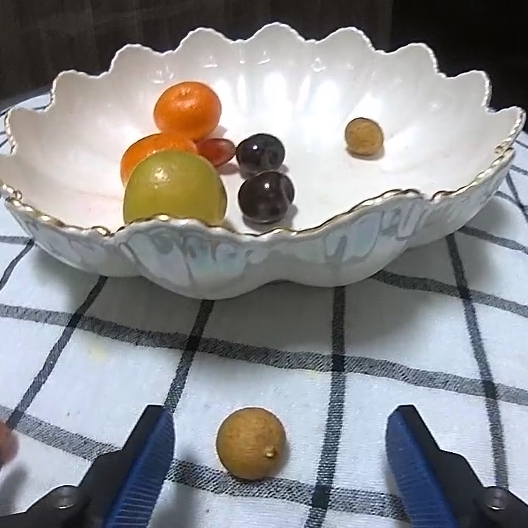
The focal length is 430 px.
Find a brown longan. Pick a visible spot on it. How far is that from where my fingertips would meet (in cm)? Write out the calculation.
Where the fingertips would meet: at (283, 415), depth ≈ 12.9 cm
Brown longan: at (250, 442), depth ≈ 12.4 cm
Forward = object depth - fingertip depth = 12.4 - 12.9 = -0.5 cm
Right of the fingertips ≈ -1.0 cm
Down from the fingertips ≈ 0.7 cm
Straight-line distance = sqrt(forward^2 + right^2 + down^2) = sqrt((-0.5)^2 + (-1.0)^2 + 0.7^2) = 1.3 cm
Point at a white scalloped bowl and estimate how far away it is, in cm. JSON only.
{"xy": [202, 261], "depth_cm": 12.9}
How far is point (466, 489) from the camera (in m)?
0.08
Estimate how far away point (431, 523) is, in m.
0.08
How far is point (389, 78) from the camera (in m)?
0.28
